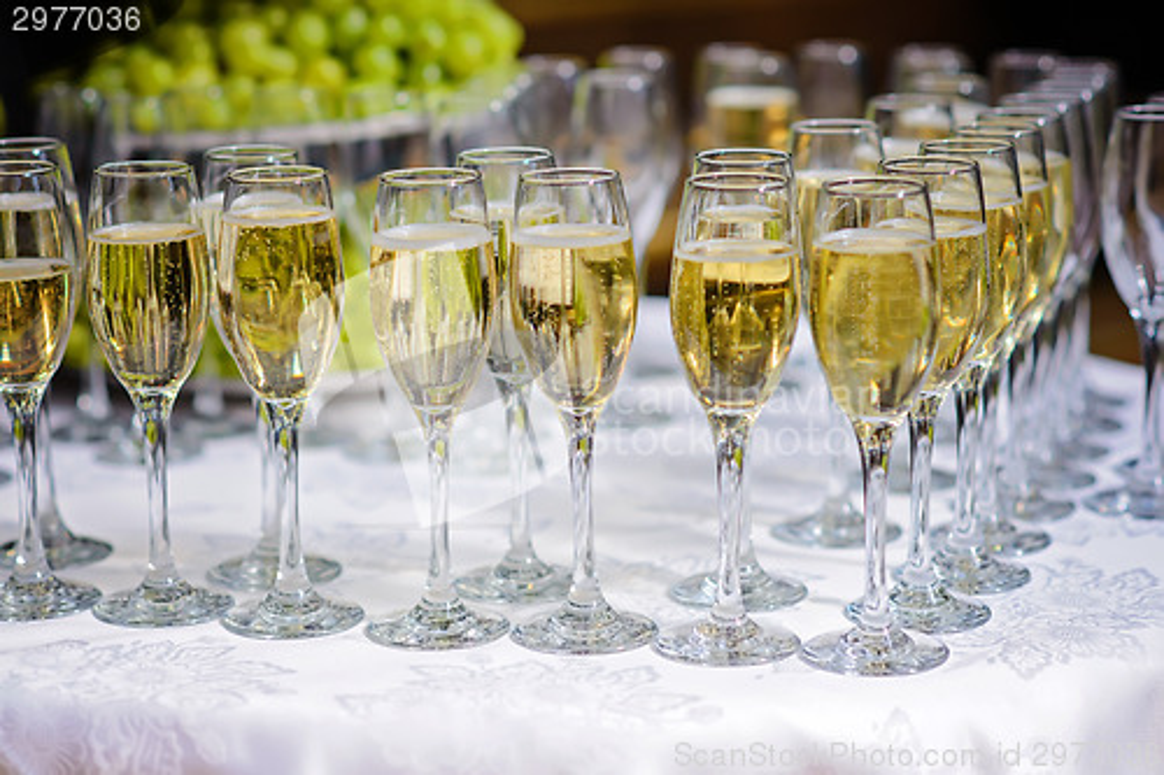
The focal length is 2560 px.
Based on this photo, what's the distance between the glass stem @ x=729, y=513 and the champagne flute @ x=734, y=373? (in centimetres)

Close to 6.9 centimetres.

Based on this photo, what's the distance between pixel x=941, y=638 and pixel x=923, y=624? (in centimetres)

Close to 1.9 centimetres.

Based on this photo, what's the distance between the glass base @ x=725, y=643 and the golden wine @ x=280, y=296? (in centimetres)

Close to 25.1 centimetres.

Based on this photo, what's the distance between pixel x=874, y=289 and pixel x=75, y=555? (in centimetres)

Close to 45.4 centimetres.

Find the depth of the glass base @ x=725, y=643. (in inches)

It's about 44.8 inches away.

